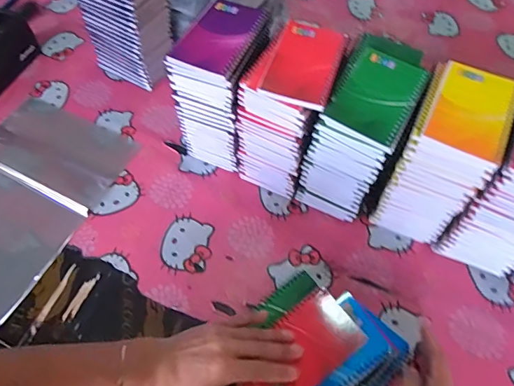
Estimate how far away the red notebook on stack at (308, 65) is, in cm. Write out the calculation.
Endpoints: (315, 25), (288, 103)
Actual size ≈ 10.1 cm
Size in pixels = √((315 − 288)² + (103 − 25)²) = 83 px
Focal length ≈ 420 px
Distance = focal length × actual size ÷ size in pixels = 420 × 10.1 ÷ 83 = 51.1 cm
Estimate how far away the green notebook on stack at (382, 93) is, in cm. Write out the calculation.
Endpoints: (395, 58), (356, 134)
Actual size ≈ 10.1 cm
Size in pixels = √((395 − 356)² + (134 − 58)²) = 85 px
Distance = focal length × actual size ÷ size in pixels = 420 × 10.1 ÷ 85 = 49.9 cm
